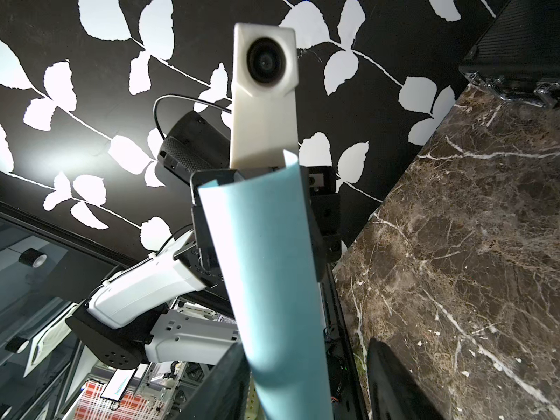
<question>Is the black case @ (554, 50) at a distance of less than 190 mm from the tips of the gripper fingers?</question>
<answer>No</answer>
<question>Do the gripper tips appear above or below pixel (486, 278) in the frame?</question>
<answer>Below</answer>
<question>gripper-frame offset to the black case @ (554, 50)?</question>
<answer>Right by 295 mm, up by 128 mm, forward by 274 mm</answer>
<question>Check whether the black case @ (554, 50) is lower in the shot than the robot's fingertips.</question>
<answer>No</answer>
